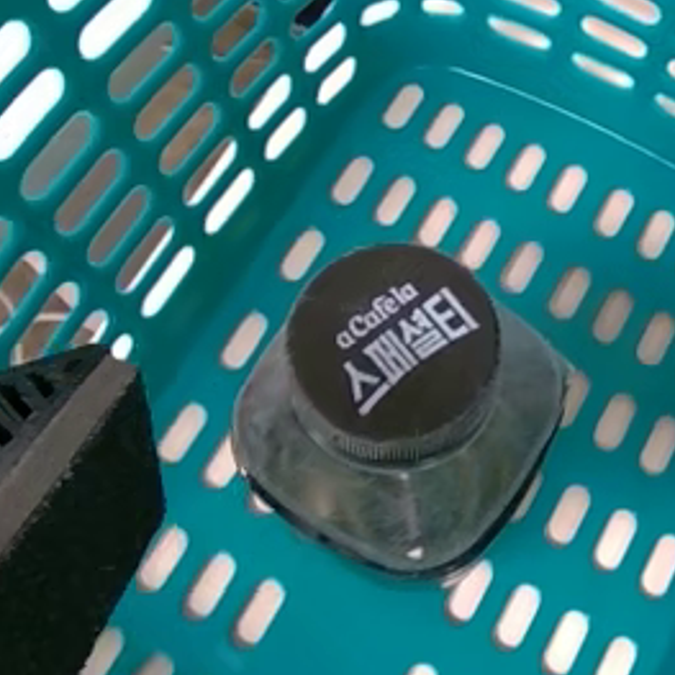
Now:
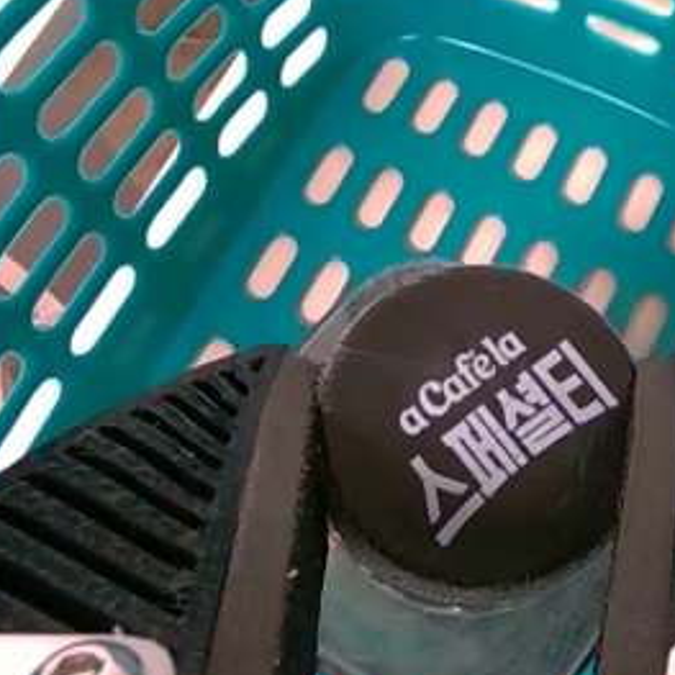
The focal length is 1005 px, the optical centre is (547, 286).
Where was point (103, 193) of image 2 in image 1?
[175, 185]
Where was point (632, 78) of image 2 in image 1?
[611, 108]
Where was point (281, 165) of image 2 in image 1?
[313, 170]
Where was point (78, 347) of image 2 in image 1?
[146, 312]
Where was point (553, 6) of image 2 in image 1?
[545, 45]
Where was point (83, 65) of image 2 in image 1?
[170, 82]
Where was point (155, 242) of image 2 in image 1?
[211, 228]
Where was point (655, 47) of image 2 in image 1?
[630, 82]
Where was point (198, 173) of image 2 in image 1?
[248, 173]
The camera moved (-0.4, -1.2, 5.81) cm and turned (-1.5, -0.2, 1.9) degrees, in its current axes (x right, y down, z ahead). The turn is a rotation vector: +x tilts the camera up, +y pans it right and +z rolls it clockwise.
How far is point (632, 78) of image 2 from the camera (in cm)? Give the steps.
Same point in image 1: (611, 108)
Lens distortion: small
With the camera's turn undone = (611, 108) rotated by (1.5, 0.2, -1.9) degrees = (608, 79)
Parallax in x = 608 - 632 = -24 px
Pixels from centre = 608 - 547 = 61 px
Depth = (focal length * move right - pixels from centre * move ahead) / parallax = (1005 * (-0.4) - 61 * 5.81) / (-24) = (-402 - 354.41) / (-24) = -756.41 / (-24) = 31.5 cm
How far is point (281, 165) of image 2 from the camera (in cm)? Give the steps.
Same point in image 1: (313, 170)
Lens distortion: small
With the camera's turn undone = (313, 170) rotated by (1.5, 0.2, -1.9) degrees = (312, 151)
Parallax in x = 312 - 281 = 31 px
Pixels from centre = 312 - 547 = -235 px
Depth = (focal length * move right - pixels from centre * move ahead) / parallax = (1005 * (-0.4) - (-235) * 5.81) / 31 = (-402 - (-1365.35)) / 31 = 963.35 / 31 = 31.1 cm
